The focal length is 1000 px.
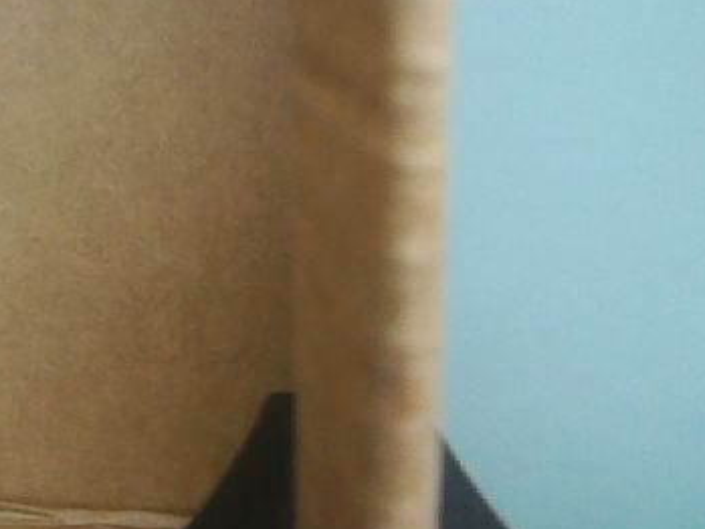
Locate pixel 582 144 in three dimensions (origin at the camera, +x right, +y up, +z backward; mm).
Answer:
(67, 35, -291)

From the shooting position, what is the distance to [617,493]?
0.958 feet

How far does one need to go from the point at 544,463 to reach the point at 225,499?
0.211 metres

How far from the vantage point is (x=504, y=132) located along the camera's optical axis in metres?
0.289

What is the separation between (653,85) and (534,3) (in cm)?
4.3

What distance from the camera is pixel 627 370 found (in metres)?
0.293

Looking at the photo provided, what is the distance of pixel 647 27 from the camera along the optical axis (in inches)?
11.56

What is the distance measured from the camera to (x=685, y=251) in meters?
0.295

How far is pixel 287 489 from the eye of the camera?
9.6 cm

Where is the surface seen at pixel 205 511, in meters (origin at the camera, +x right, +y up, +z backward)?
(-0.013, -0.022, -0.091)

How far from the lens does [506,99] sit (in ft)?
0.948

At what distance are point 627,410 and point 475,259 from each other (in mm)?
62

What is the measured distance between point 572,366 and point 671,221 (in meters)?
0.052

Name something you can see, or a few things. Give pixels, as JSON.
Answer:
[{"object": "wall", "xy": [366, 170]}]

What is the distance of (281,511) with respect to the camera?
9.1cm
